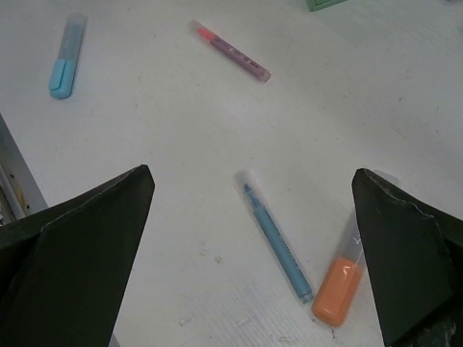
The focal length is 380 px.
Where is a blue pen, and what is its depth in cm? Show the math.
Position in the image: (283, 254)
Edge pixels: (239, 172), (309, 301)
Size in pixels = √((309 - 239)² + (301 - 172)²) = 147 px
Real size ≈ 12.0 cm
Distance from the camera = focal length · real size / size in pixels = 380 · 12.0 / 147 = 31.0 cm
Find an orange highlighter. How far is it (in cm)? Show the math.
Position in the image: (337, 292)
Edge pixels: (331, 264), (361, 277)
Size in pixels = √((361 - 331)² + (277 - 264)²) = 33 px
Real size ≈ 2.3 cm
Distance from the camera = focal length · real size / size in pixels = 380 · 2.3 / 33 = 26.5 cm
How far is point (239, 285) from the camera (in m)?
0.30
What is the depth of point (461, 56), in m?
0.32
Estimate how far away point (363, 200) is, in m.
0.14
